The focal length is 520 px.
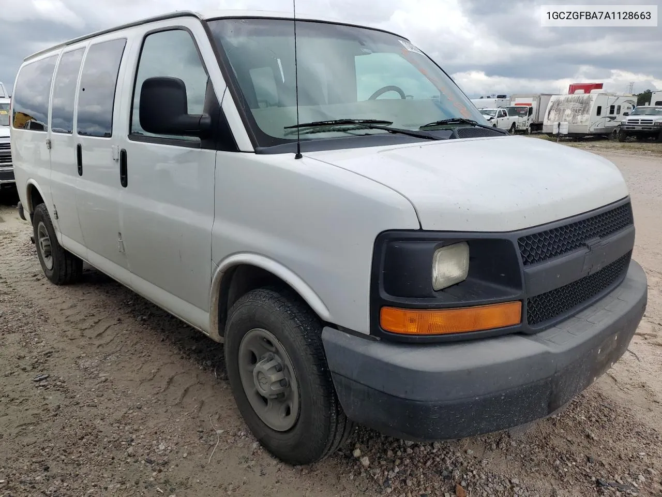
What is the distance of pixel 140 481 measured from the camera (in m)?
2.47

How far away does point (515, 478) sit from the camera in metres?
2.44

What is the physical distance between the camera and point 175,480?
2479 millimetres

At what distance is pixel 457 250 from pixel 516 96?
39.7m

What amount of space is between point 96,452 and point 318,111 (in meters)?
2.06

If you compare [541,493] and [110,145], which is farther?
[110,145]

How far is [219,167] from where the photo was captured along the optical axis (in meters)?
2.54

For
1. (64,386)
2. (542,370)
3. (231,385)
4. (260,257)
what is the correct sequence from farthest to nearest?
(64,386) → (231,385) → (260,257) → (542,370)

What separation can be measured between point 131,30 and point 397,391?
2872 mm

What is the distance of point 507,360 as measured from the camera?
1875 mm

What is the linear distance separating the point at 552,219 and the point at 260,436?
171cm

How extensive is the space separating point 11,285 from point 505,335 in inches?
202

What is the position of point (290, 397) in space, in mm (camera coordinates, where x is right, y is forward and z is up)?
(-188, 2420, -689)

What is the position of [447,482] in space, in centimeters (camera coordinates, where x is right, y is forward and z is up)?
(54, 244, -109)

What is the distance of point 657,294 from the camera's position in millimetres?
4652

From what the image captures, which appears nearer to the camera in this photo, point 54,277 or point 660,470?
point 660,470

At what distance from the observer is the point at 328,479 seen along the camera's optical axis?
97.1 inches

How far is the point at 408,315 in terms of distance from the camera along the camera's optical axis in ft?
6.20

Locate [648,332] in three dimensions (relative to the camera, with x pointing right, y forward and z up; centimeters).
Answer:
(238, 392, -63)

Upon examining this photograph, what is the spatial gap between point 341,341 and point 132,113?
6.97 ft

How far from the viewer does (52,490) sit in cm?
242

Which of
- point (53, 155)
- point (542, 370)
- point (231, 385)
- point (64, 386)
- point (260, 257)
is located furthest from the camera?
point (53, 155)

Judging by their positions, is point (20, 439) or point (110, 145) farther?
point (110, 145)
